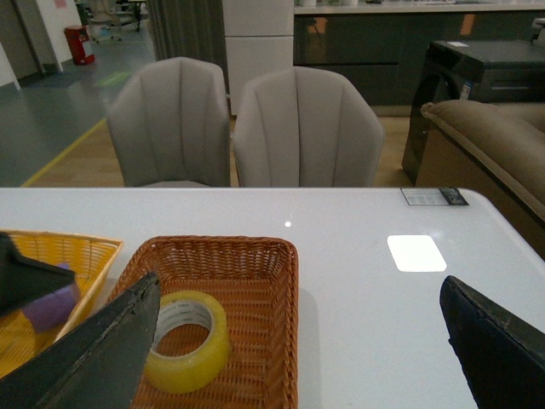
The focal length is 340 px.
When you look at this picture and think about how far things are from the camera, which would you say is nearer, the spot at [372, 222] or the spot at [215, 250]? the spot at [215, 250]
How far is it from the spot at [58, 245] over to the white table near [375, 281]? 52.3 centimeters
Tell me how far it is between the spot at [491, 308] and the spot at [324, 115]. 100.3 centimeters
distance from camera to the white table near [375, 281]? 55.6 centimeters
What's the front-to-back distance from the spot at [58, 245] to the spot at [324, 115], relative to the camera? 47.9 centimeters
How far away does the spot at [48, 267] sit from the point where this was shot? 29.2 centimeters
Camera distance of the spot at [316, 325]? 47.8 centimeters
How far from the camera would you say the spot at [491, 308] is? 8.2 centimeters
